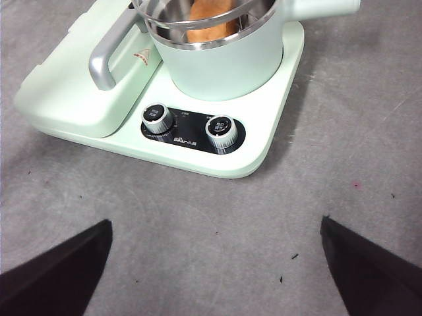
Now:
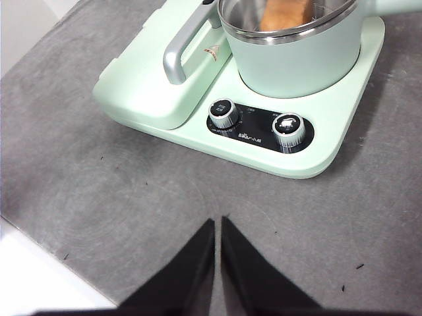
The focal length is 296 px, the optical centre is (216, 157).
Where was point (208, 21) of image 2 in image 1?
[135, 25]
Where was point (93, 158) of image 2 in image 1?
[19, 174]
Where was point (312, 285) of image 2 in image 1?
[252, 280]
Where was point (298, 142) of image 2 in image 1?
[231, 143]
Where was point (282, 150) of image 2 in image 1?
[217, 151]
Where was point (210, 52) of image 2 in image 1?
[140, 57]
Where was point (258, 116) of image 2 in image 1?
[192, 120]
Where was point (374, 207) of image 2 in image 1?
[304, 199]
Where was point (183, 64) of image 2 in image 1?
[112, 70]
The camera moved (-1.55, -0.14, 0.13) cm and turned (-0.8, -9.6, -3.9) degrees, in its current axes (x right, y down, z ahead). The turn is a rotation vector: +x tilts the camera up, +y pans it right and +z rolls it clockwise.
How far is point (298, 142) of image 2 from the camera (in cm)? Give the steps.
In image 1: (231, 143)
Lens distortion: small
Without the rotation = (231, 143) rotated by (0.8, 9.6, 3.9) degrees = (283, 141)
Disparity in x = 283 − 298 = -15 px
Pixels from centre = 283 − 216 = 67 px
Depth = (focal length × move right − pixels from centre × move ahead) / disparity = (296 × (-1.55) − 67 × 0.13) / (-15) = (-458.8 − 8.71) / (-15) = -467.51 / (-15) = 31.2 cm
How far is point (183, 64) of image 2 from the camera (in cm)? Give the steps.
In image 1: (112, 70)
Lens distortion: small
Without the rotation = (112, 70) rotated by (0.8, 9.6, 3.9) degrees = (171, 64)
Disparity in x = 171 − 183 = -12 px
Pixels from centre = 171 − 216 = -45 px
Depth = (focal length × move right − pixels from centre × move ahead) / disparity = (296 × (-1.55) − (-45) × 0.13) / (-12) = (-458.8 − (-5.85)) / (-12) = -452.95 / (-12) = 37.7 cm
